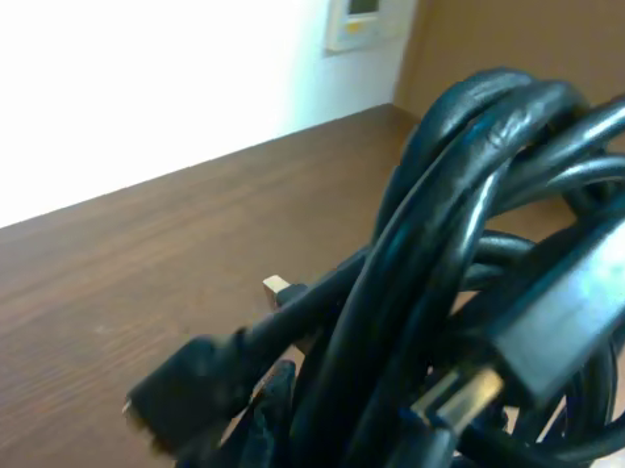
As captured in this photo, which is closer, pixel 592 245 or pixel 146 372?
pixel 592 245

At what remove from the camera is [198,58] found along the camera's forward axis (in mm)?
554

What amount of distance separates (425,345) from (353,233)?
1.652 feet

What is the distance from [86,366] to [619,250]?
0.418 meters

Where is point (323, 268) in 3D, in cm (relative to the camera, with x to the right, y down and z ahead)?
(1.3, 4.2, 51.1)

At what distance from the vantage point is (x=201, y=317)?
1.433 feet

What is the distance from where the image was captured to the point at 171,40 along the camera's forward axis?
519 mm

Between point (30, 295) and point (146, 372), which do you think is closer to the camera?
point (146, 372)

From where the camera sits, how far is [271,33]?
24.16 inches

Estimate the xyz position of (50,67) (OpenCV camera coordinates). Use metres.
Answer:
(-0.265, -0.169, 0.447)

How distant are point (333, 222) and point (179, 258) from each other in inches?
8.00

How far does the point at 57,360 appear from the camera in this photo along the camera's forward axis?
1.260 ft

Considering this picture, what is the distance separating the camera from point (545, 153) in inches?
3.00

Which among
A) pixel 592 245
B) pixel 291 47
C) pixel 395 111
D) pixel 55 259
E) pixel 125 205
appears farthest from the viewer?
pixel 395 111

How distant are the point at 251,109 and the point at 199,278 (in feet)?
1.003

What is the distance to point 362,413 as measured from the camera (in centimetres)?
6.9

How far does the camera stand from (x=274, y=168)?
667mm

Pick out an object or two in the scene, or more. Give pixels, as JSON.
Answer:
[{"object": "silver-tipped plug", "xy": [475, 391]}, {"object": "white wall plate", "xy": [366, 17]}]
